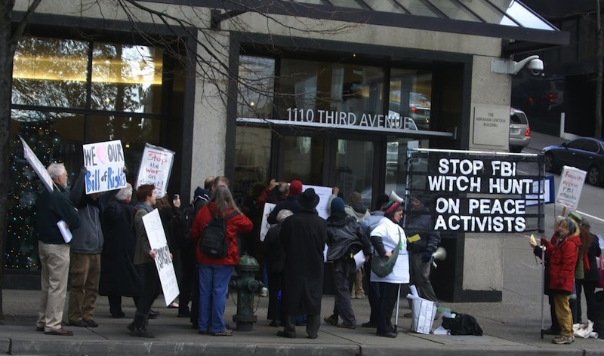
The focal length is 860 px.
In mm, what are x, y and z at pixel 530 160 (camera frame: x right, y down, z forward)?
(3294, -256, 12453)

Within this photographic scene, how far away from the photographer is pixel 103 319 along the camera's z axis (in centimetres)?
1117

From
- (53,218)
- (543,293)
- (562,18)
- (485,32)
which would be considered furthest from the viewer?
(562,18)

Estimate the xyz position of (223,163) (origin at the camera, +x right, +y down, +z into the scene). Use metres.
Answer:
(-1.25, -0.23, 13.65)

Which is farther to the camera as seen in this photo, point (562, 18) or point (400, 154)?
point (562, 18)

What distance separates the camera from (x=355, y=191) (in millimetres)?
15445

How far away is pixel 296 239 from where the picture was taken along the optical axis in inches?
416

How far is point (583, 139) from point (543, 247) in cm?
1891

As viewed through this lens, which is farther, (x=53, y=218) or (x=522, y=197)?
(x=522, y=197)

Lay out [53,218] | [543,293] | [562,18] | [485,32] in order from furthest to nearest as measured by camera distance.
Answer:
[562,18]
[485,32]
[543,293]
[53,218]

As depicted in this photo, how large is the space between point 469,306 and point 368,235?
3.72m

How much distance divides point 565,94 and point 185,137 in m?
29.8

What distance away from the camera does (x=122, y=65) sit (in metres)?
14.0

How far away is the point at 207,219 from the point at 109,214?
56.9 inches

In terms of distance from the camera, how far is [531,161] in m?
12.5

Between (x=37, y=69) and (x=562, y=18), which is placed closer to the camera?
(x=37, y=69)

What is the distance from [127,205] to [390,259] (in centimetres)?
346

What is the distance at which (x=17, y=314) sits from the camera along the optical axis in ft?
35.7

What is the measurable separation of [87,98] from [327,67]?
4.16m

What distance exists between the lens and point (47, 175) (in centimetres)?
962

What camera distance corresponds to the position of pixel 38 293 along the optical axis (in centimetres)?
1301

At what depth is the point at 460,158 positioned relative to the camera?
12.3m

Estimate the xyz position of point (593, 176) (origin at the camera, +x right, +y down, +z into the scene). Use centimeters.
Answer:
(984, -4, 2920)
